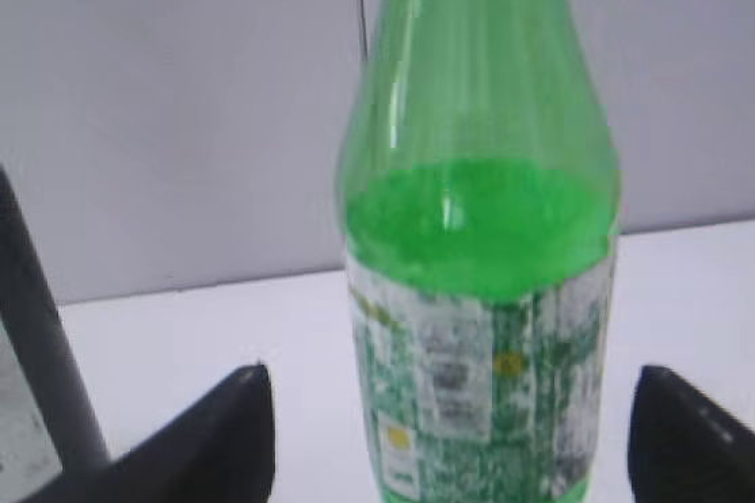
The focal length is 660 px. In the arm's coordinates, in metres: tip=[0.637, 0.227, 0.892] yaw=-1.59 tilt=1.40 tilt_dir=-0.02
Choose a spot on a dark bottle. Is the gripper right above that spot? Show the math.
Dark bottle: at (34, 324)
Where the gripper would land: (451, 416)
Error right in the image ≈ -0.132 m
Error up in the image ≈ 0.083 m
Image right, in the arm's axes = (cos(yaw), sin(yaw)) = (cos(-1.59), sin(-1.59)) = (-0.019, -1.000)
Image up, in the arm's axes = (-sin(yaw), cos(yaw)) = (1.000, -0.019)
Move = error right · image right + error up · image up = -0.132 · (-0.019, -1.000) + 0.083 · (1.000, -0.019) = (0.086, 0.130) m
Target = tip + move = (0.637, 0.227) + (0.086, 0.130) = (0.723, 0.357) m
Length of the move = √(0.086² + 0.130²) = 0.156 m
Lined up (within 0.02 m)? 0.156 ≥ 0.02, so no
